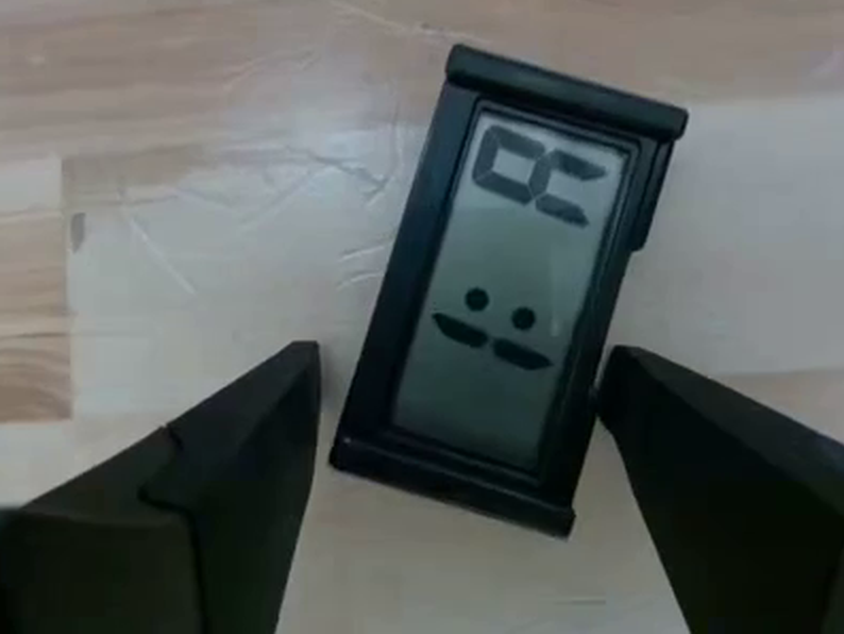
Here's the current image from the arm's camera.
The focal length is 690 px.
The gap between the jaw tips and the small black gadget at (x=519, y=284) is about 1.8 centimeters.
